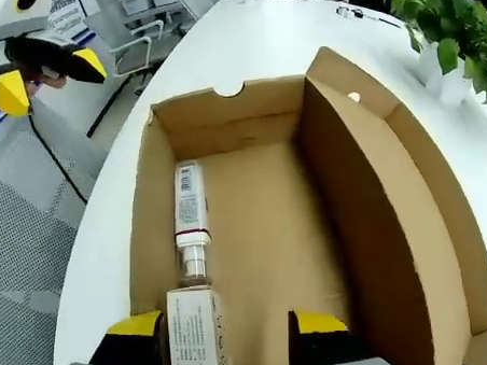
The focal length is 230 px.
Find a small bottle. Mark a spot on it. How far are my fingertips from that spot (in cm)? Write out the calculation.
Where the fingertips would meet: pixel (244, 307), depth ≈ 12.8 cm
Small bottle: pixel (194, 239), depth ≈ 17.9 cm
Ahead = object depth - fingertip depth = 17.9 - 12.8 = 5.1 cm
Right of the fingertips ≈ -3.6 cm
Down from the fingertips ≈ -3.5 cm
Distance = √(ahead² + right² + down²) = √(5.1² + (-3.6)² + (-3.5)²) = 7.2 cm
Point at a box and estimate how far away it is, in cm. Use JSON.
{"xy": [339, 213], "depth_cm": 18.0}
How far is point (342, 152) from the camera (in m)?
0.155
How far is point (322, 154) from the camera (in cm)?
19.1
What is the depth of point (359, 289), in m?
0.154
